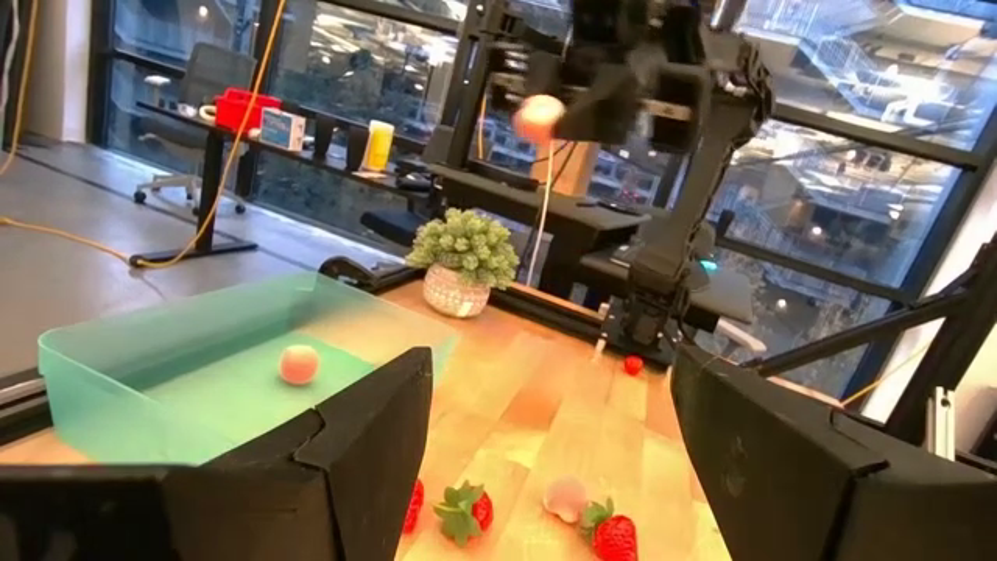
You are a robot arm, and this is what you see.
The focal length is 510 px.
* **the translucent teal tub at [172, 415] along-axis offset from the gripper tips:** 0.142 m
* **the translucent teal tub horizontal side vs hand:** left
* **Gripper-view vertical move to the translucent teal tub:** down
